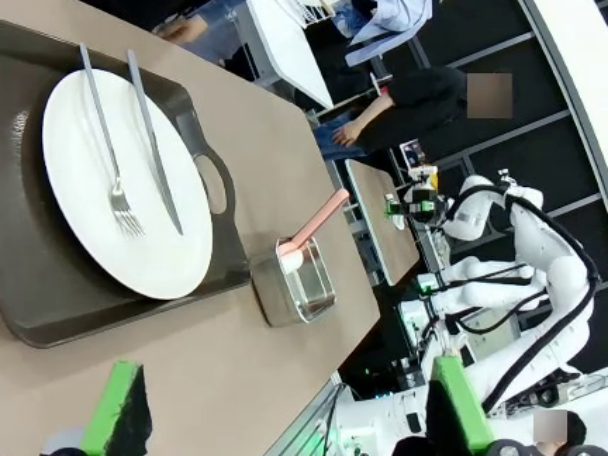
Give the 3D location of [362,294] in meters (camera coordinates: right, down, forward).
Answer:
(0.141, 0.161, 1.221)

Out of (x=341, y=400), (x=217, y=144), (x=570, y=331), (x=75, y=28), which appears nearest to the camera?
(x=75, y=28)

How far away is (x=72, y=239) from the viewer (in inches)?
16.46

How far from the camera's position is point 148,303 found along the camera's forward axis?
478 mm

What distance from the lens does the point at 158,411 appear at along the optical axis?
1.443 feet

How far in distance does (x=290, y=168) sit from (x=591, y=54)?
4400 millimetres

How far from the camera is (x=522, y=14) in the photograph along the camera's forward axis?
14.988ft

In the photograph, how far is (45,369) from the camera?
1.123 feet

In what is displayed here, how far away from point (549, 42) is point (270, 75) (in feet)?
13.561

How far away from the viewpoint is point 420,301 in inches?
90.23

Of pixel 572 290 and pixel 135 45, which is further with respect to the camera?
pixel 572 290

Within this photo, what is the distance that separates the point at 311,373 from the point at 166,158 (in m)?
0.413

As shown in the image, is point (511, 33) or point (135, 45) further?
point (511, 33)

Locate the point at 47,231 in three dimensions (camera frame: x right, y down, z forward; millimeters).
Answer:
(-215, 3, 392)

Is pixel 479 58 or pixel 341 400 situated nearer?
pixel 341 400

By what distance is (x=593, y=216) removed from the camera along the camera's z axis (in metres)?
4.573

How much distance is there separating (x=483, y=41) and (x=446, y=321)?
11.053 feet

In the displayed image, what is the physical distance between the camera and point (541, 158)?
470.7 centimetres

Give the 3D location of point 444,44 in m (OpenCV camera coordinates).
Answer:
(1.451, -1.882, 4.908)

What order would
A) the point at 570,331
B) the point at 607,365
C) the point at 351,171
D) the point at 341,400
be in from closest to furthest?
1. the point at 570,331
2. the point at 341,400
3. the point at 351,171
4. the point at 607,365

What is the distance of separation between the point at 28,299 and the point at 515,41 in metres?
5.243

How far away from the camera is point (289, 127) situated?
116.2 cm

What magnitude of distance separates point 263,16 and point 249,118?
0.614 metres
